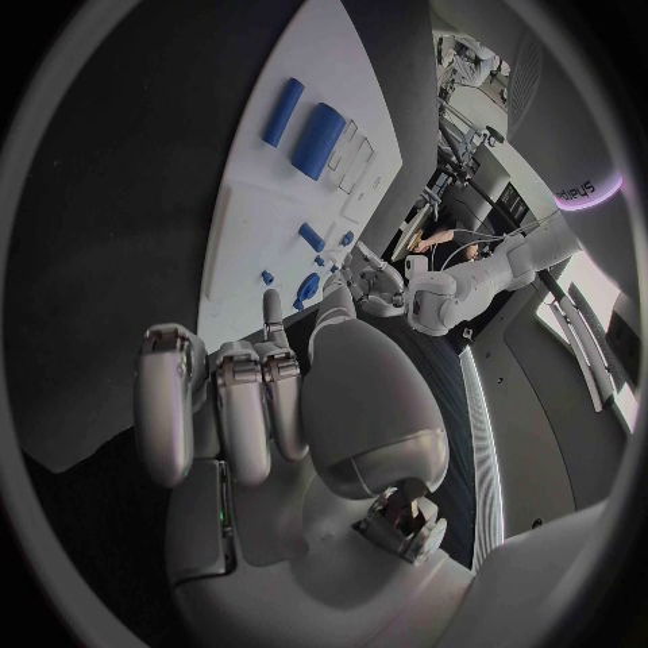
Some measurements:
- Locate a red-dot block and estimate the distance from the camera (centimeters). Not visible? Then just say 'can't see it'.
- can't see it
- Need the farther of the thick blue cylinder and the surface at x=336, y=185 from the camera. Not visible? Then just say 'can't see it'.
- The surface at x=336, y=185.
